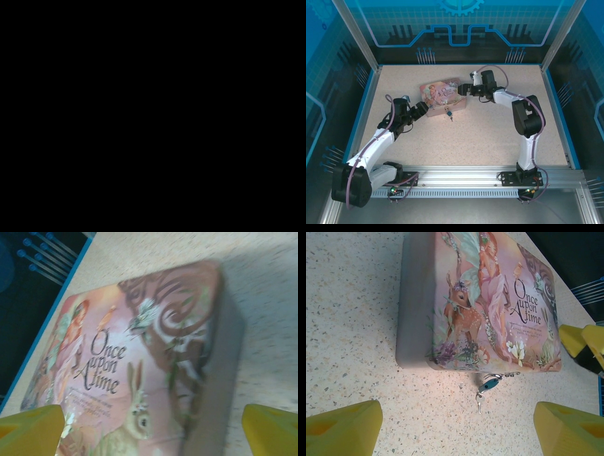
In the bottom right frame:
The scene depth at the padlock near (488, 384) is 26.5 cm.
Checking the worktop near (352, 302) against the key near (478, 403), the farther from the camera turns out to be the key.
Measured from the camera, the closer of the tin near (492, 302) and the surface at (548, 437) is the surface at (548, 437).
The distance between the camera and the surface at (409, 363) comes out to 18.1 cm.
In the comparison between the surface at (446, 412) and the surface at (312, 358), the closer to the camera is the surface at (312, 358).
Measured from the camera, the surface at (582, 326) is 64.1 cm away.
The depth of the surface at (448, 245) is 16.8 cm.
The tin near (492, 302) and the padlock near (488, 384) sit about 12.3 cm from each other.
